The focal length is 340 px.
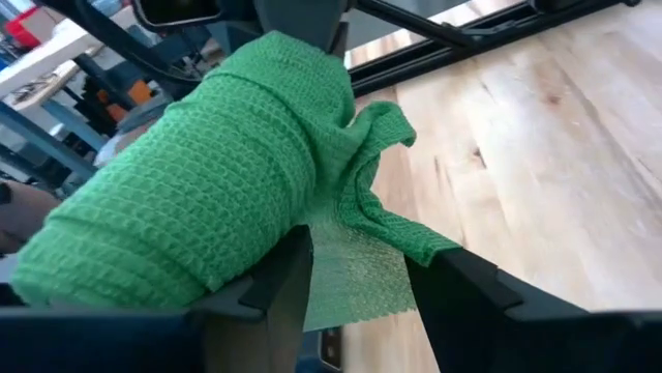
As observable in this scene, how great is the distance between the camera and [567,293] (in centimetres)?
28.4

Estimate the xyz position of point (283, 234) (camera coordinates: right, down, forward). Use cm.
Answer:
(-1.3, 1.4, 9.1)

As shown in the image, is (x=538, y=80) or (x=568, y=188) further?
(x=538, y=80)

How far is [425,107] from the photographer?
1.684ft

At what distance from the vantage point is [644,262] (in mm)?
273

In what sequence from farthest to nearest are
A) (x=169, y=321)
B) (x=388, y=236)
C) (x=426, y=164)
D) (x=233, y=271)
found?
(x=426, y=164) > (x=388, y=236) > (x=233, y=271) > (x=169, y=321)

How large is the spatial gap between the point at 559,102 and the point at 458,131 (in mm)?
120

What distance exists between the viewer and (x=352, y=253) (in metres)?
0.121

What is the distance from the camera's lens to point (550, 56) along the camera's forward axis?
0.461 meters

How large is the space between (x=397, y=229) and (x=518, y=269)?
271 mm

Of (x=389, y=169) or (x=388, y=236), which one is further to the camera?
(x=389, y=169)

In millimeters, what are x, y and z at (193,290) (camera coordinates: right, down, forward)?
(-27, 21, 67)

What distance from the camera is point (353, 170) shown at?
0.367 feet

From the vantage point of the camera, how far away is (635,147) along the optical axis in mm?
333

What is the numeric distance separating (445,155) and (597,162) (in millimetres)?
158

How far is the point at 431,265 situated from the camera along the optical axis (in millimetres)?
84

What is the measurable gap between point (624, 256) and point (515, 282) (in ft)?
1.000
